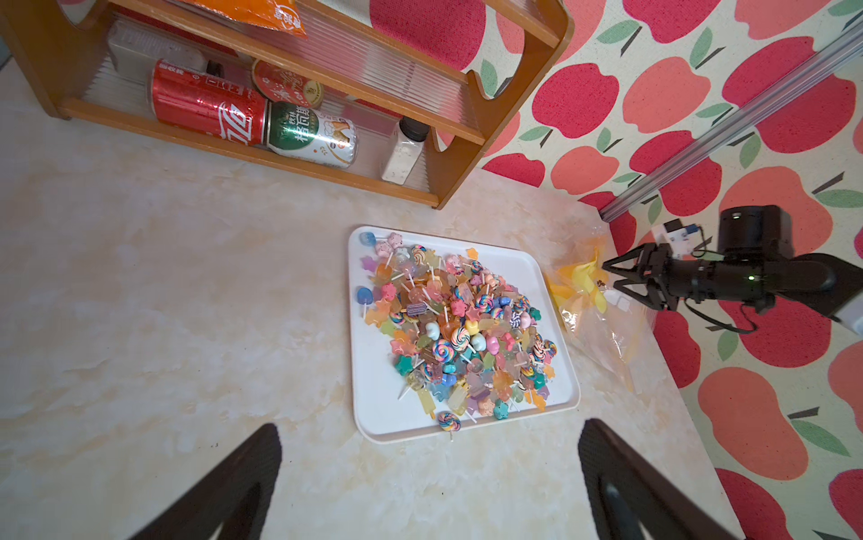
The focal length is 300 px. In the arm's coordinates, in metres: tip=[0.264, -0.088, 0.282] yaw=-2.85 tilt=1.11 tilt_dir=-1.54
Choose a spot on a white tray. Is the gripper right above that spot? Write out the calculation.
White tray: pixel (391, 420)
Going straight down, the gripper lands at: (301, 461)
Gap right in the image: about 0.092 m
Gap up in the image: about 0.038 m
Image right, in the arm's axes = (cos(yaw), sin(yaw)) = (cos(-2.85), sin(-2.85)) = (-0.958, -0.287)
Image up, in the arm's axes = (-sin(yaw), cos(yaw)) = (0.287, -0.958)
Move = gap right * image right + gap up * image up = 0.092 * (-0.958, -0.287) + 0.038 * (0.287, -0.958) = (-0.077, -0.063) m
New position = tip + move = (0.264, -0.088) + (-0.077, -0.063) = (0.187, -0.151) m
Distance to move = sqrt((-0.077)^2 + (-0.063)^2) = 0.099 m
Lined up (within 0.02 m)? 0.099 >= 0.02, so no
